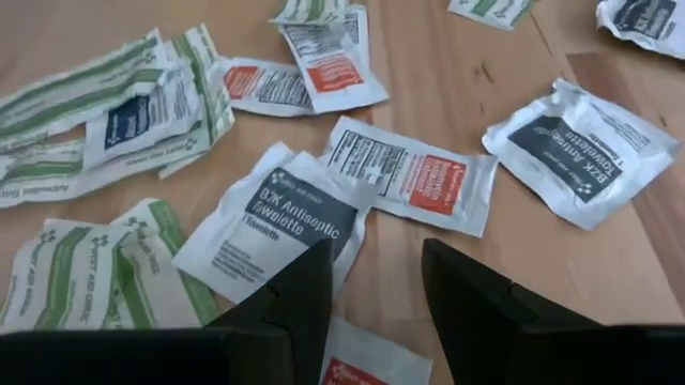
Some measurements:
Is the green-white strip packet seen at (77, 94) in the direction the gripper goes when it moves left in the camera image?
Yes.
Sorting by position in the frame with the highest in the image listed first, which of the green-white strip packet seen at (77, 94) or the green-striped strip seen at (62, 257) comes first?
The green-white strip packet.
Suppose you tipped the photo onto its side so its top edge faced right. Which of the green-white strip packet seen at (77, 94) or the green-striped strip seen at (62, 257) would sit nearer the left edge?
The green-striped strip.
